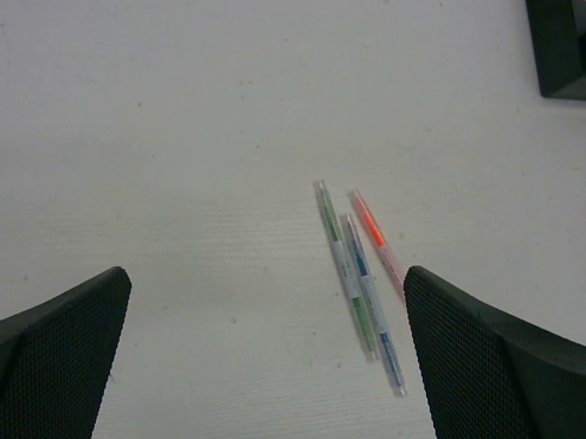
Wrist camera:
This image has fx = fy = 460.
**Question:** Work out how far the pens at [356, 273] is from the spot at pixel [64, 286]. [centimeters] No need to be exact. Just the number.
**Answer:** 22

**Question:** How long would a straight line from the spot at pixel [392, 323] to the spot at pixel [277, 25] be? [centimeters] No need to be exact. Just the number.
**Answer:** 28

**Question:** Judge whether the spot at pixel [470, 353] lies more than 13 centimetres away from the camera. (yes/no)
**Answer:** no

**Question:** The spot at pixel [485, 21] or the pens at [356, 273], which one's closer?
**Answer:** pens at [356, 273]

**Question:** Please report the distance between the lens and the spot at pixel [64, 286]. [centimeters] No need to be exact. Just the number.
**Answer:** 33

